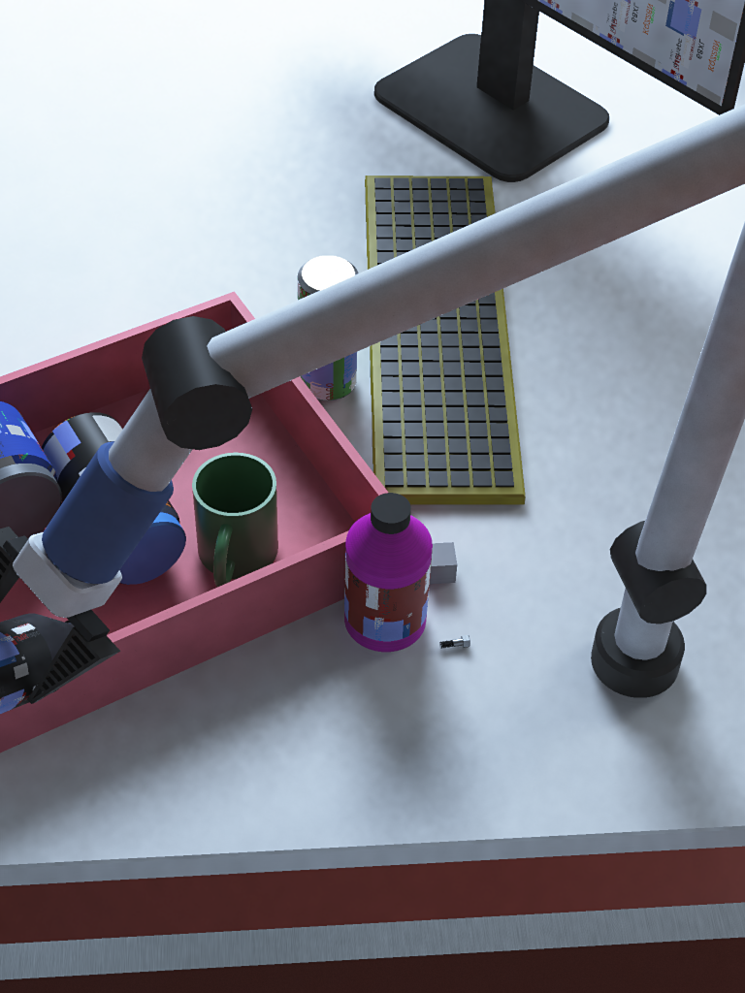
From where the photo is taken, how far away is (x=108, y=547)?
1005 millimetres

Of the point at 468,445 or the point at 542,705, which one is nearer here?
the point at 542,705

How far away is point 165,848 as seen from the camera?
3.952 feet

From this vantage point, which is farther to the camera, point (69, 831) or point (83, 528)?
point (69, 831)

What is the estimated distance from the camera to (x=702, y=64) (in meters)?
1.53

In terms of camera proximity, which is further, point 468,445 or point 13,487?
point 468,445

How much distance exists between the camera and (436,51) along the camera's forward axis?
6.044 feet

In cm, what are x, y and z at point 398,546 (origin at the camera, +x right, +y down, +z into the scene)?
(1.9, 3.8, 124.4)

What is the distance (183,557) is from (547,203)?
0.56 metres

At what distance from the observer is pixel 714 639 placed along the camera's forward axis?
1339mm

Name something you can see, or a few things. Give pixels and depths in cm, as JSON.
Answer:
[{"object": "monitor", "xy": [539, 109], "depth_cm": 177.9}, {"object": "bottle", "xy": [387, 576], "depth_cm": 124.8}]

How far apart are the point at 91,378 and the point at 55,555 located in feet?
1.53

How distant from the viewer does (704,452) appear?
110.4cm

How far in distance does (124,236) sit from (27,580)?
2.262 ft

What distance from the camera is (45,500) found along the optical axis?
1.34m

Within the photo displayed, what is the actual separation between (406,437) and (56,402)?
0.31m

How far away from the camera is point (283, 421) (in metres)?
1.47

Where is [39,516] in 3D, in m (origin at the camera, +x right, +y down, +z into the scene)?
(-0.271, 0.016, 1.345)
